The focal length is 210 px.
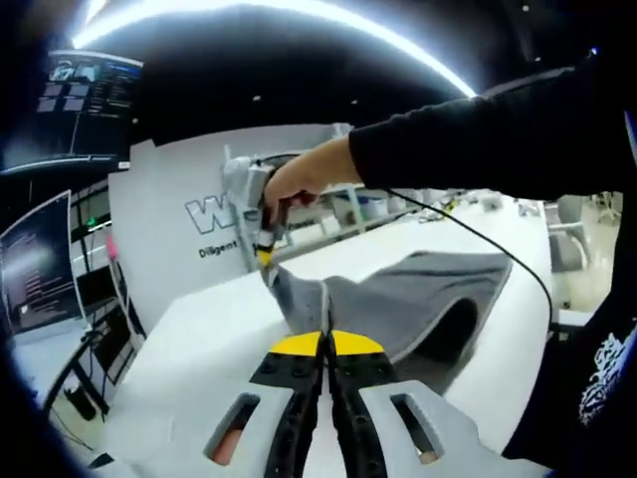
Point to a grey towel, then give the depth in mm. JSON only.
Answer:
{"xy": [418, 294], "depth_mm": 356}

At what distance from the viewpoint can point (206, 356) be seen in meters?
0.311

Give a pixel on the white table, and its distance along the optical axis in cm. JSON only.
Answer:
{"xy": [199, 338], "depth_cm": 39.6}

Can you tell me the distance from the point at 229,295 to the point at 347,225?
2.671 m

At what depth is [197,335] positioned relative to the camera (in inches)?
16.27

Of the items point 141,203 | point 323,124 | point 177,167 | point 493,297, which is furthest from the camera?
point 323,124

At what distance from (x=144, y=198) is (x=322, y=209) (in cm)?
267.1

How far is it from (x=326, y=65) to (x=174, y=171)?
246.6cm

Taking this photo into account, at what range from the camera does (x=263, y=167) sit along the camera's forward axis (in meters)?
0.311

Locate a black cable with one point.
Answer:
(481, 236)

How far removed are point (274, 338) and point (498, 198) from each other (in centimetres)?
127.8

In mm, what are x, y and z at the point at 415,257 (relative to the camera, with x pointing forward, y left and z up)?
(578, -274, -56)

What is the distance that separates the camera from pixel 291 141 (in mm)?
3165

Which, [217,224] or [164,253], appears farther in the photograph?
[217,224]

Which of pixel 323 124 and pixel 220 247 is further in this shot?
pixel 323 124

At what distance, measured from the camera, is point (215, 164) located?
255.8 centimetres

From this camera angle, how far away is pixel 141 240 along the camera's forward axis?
191.4 centimetres

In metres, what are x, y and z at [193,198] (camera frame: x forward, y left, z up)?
(2.382, 1.689, 0.518)

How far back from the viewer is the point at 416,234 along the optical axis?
0.918 meters

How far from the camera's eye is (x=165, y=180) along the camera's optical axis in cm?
216.1
